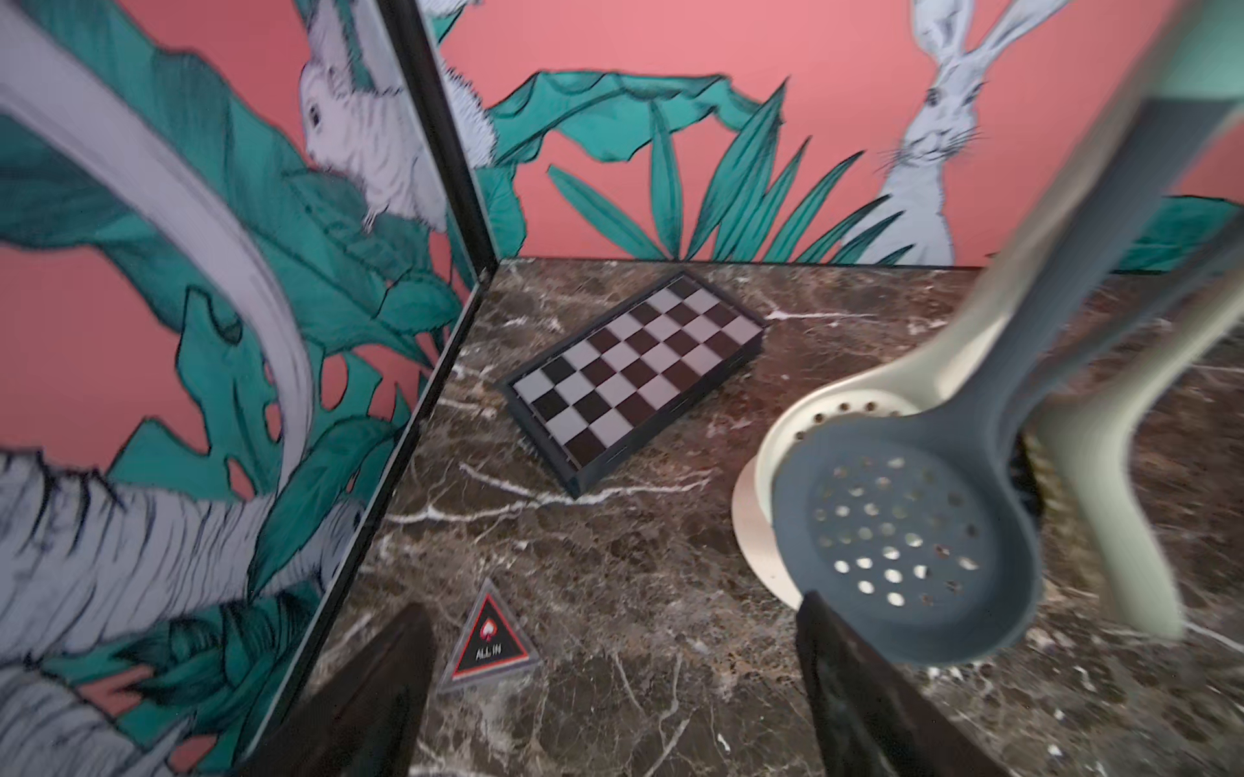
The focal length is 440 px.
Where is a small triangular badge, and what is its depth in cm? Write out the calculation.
Location: (494, 651)
Edge pixels: (461, 634), (532, 668)
Span in pixels = √((532 − 461)² + (668 − 634)²) = 79 px
Physical span ≈ 5.7 cm
Distance = focal length × physical span / span in pixels = 440 × 5.7 / 79 = 31.7 cm
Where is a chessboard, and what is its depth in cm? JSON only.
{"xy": [593, 397], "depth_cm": 39.2}
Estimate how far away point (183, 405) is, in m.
0.264
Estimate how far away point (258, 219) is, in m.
0.305
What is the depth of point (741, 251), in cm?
57.7
